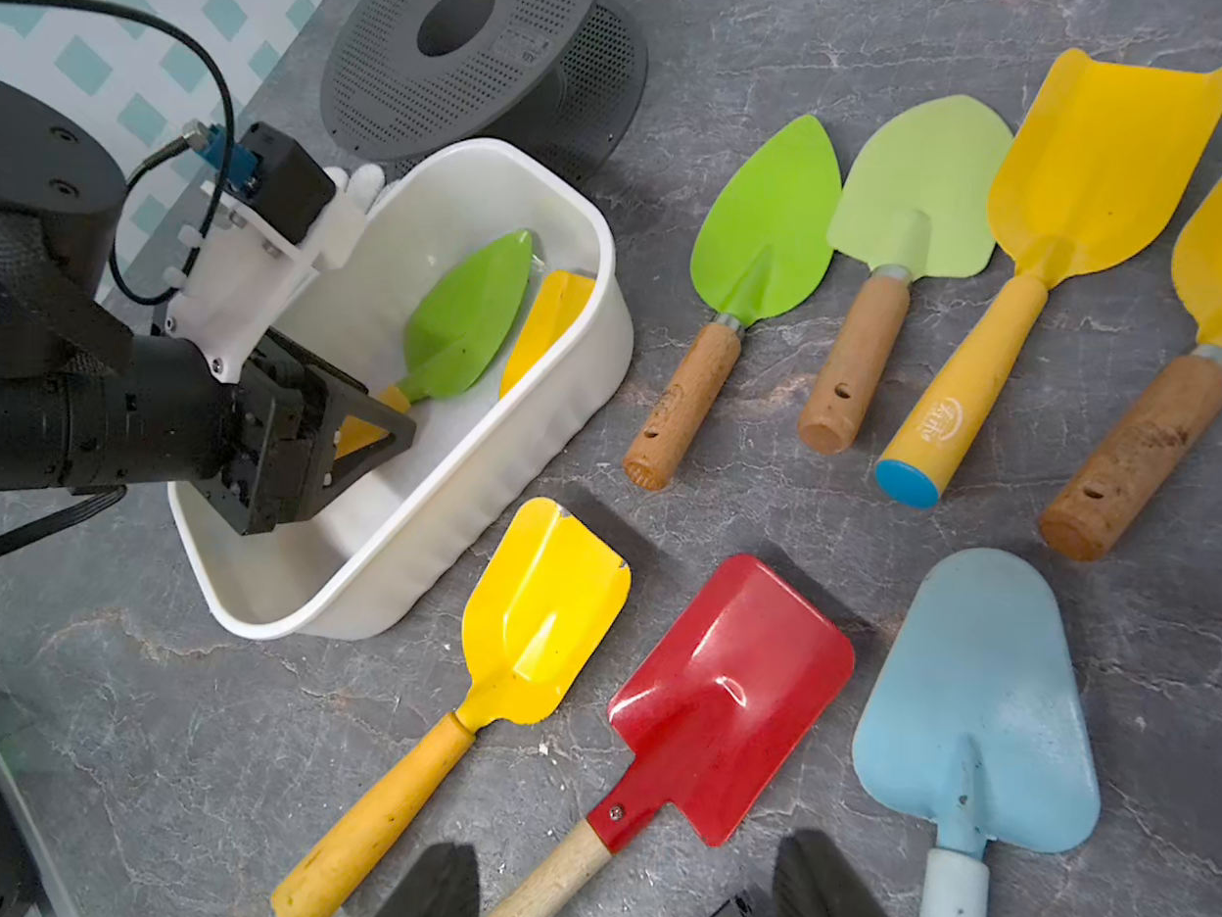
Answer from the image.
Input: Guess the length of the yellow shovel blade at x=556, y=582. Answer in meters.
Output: 0.10 meters.
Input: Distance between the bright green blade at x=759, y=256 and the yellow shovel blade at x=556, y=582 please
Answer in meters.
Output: 0.18 meters.
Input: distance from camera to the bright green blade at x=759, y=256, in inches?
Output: 13 inches.
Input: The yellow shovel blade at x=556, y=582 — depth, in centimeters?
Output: 30 centimeters.
